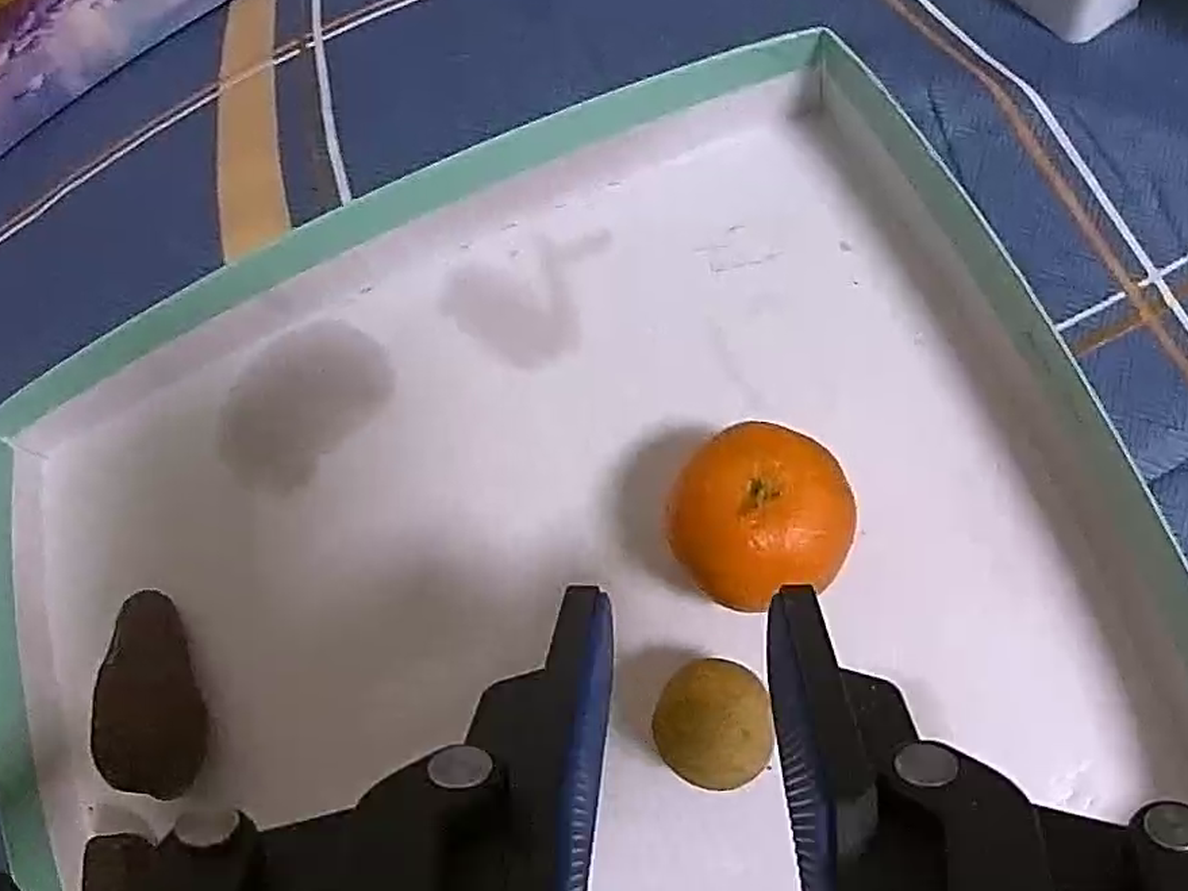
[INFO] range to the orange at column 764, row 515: 16 cm
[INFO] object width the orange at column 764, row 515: 4 cm
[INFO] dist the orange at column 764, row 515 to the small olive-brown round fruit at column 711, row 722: 4 cm
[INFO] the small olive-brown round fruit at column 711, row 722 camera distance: 15 cm
